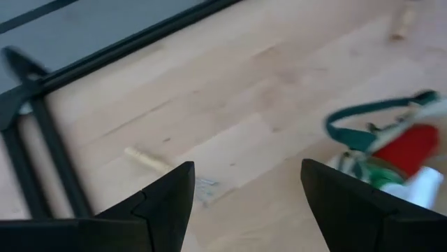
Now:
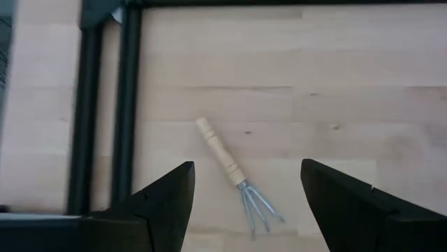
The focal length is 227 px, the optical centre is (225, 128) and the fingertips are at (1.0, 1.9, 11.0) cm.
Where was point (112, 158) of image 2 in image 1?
[72, 212]
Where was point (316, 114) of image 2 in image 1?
[204, 103]
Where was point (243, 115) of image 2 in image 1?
[156, 130]
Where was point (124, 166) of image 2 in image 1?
[85, 213]
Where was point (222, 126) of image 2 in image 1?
[145, 145]
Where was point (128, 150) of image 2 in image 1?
[82, 200]
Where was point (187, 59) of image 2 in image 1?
[97, 114]
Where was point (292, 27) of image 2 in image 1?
[161, 57]
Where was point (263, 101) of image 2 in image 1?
[166, 114]
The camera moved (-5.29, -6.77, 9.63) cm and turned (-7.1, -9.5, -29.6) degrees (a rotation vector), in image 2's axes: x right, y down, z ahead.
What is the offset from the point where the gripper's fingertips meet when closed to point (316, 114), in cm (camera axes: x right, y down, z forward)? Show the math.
In image 1: (204, 103)
Lens distortion: small
With the camera's turn undone = (204, 103) rotated by (7.1, 9.5, 29.6) degrees = (263, 77)
Disparity in x = 263 - 316 = -53 px
Pixels from centre = 263 - 225 = 38 px
Depth = (focal length · move right - pixels from centre · move ahead) / disparity = (227 · (-5.29) - 38 · 9.63) / (-53) = (-1200.83 - 365.94) / (-53) = -1566.77 / (-53) = 29.6 cm
Right of the camera = (x - centre x) · depth / focal length = (316 - 225) · 29.6 / 227 = 11.9 cm
Down from the camera = (y - centre y) · depth / focal length = (114 - 128) · 29.6 / 227 = -1.8 cm
Offset = (right, down, depth) - fingertips = (11.9, -1.8, 29.6) - (1.0, 1.9, 11.0) = (10.9, -3.7, 18.6) cm
If I closed now, would that point be between the fingertips? no
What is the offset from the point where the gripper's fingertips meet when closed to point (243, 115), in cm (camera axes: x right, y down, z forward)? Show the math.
In image 1: (156, 130)
Lens distortion: small
With the camera's turn undone = (156, 130) rotated by (7.1, 9.5, 29.6) degrees = (208, 79)
Disparity in y = 79 - 115 = -36 px
Pixels from centre = 79 - 128 = -49 px
Depth = (focal length · move down - pixels from centre · move ahead) / disparity = (227 · (-6.77) - (-49) · 9.63) / (-36) = (-1536.79 - (-471.87)) / (-36) = -1064.92 / (-36) = 29.6 cm
Right of the camera = (x - centre x) · depth / focal length = (243 - 225) · 29.6 / 227 = 2.3 cm
Down from the camera = (y - centre y) · depth / focal length = (115 - 128) · 29.6 / 227 = -1.7 cm
Offset = (right, down, depth) - fingertips = (2.3, -1.7, 29.6) - (1.0, 1.9, 11.0) = (1.3, -3.6, 18.6) cm
If I closed now, would that point be between the fingertips? no
